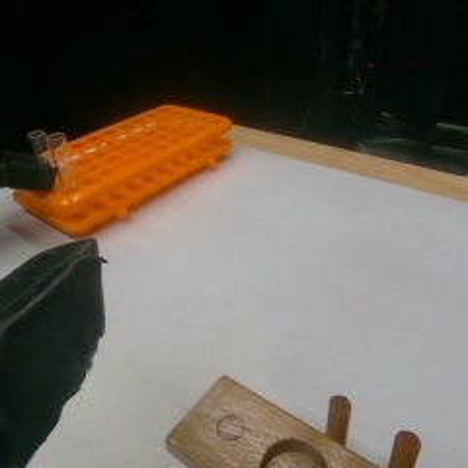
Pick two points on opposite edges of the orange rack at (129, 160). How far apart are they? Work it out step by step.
Physical span ≈ 24.6 cm
Edges: (28, 211), (224, 119)
Apparent span = √((224 − 28)² + (211 − 119)²) = 217 px
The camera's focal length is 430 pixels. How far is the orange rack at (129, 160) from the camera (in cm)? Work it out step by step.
Distance = focal length × physical span / apparent span = 430 × 24.6 / 217 = 48.7 cm
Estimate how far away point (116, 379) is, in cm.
27.9
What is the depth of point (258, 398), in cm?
16.7
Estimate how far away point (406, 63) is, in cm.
179.7
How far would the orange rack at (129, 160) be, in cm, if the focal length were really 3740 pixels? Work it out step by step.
Distance = focal length × physical span / apparent span = 3740 × 24.6 / 217 = 424.0 cm
